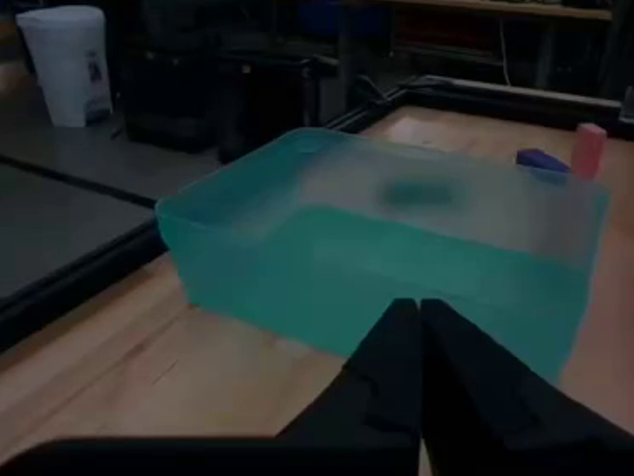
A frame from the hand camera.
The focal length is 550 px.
The arm's lateral step to align the jaws with the pink block at [589, 149] is 0.18 m to the right.
